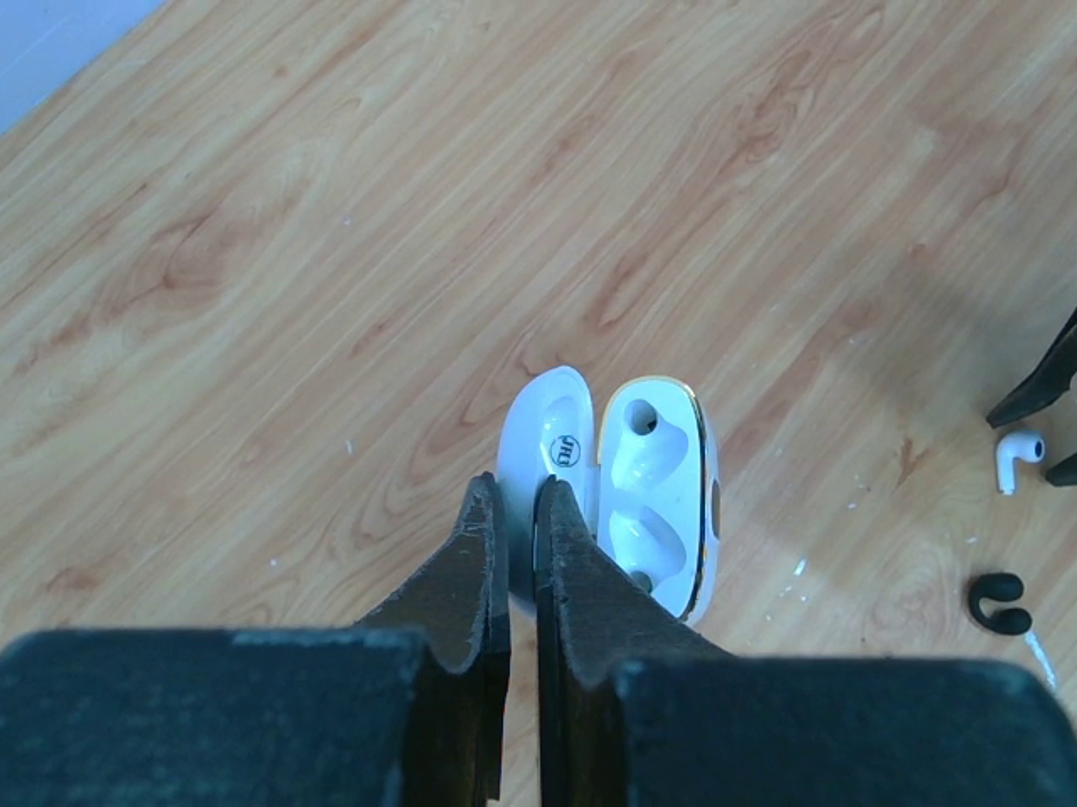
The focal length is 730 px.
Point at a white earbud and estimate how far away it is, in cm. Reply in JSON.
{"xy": [1022, 444], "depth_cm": 33.1}
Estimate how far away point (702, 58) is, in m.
0.41
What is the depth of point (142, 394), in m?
0.37
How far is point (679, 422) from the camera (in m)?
0.15
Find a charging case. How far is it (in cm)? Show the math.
Location: (636, 466)
Edge pixels: (498, 481), (718, 504)
Size in the image = sqrt((718 - 498)**2 + (504 - 481)**2) = 221 px
Actual size ~ 4.6 cm
Distance = focal length * actual size / size in the image = 730 * 4.6 / 221 = 15.2 cm
